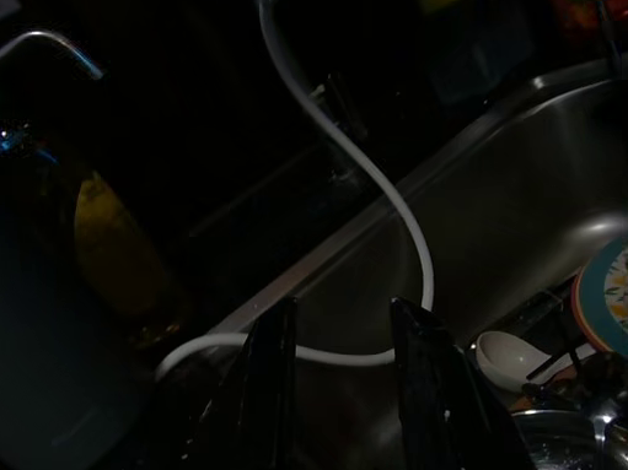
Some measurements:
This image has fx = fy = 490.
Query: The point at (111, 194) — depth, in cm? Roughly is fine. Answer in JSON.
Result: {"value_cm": 42}
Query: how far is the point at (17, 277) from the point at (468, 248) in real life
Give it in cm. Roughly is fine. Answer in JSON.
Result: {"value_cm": 43}
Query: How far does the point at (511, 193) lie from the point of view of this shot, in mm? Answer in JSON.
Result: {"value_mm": 563}
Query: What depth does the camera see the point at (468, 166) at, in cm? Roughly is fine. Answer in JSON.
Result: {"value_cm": 54}
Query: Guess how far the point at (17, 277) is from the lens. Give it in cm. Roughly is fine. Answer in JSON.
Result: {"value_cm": 29}
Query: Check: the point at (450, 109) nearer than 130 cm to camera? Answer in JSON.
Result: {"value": true}
